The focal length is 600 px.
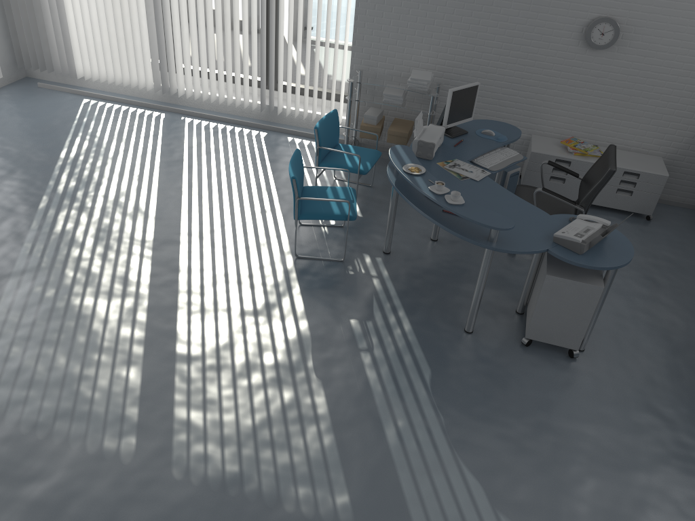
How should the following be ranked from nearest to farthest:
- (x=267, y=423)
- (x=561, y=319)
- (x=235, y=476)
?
(x=235, y=476), (x=267, y=423), (x=561, y=319)

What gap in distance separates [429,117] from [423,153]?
1.26m

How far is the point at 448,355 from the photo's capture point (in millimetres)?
3985

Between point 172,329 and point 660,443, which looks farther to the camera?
point 172,329

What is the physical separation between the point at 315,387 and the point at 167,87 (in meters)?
4.74

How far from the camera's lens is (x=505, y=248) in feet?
12.1

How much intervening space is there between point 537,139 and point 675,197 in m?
1.53

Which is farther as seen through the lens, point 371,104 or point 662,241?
point 371,104

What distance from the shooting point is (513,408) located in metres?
3.65

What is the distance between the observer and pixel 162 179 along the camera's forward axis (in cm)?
562

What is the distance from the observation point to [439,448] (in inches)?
132

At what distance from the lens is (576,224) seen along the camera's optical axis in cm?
388

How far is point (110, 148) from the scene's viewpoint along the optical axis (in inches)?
238

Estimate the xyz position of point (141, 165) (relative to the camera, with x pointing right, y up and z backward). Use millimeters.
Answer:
(-1990, 921, -5815)

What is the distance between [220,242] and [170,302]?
0.82 m

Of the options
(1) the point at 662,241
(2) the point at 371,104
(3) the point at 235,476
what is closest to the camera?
(3) the point at 235,476

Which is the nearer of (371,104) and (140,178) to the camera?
(140,178)

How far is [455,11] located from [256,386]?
397cm

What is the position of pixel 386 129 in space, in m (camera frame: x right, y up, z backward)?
(0.41, 1.36, -6.26)

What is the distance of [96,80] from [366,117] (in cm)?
343

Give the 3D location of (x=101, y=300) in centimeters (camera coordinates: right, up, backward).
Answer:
(-169, -28, -415)

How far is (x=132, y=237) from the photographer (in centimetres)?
480

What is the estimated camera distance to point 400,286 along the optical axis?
456 centimetres
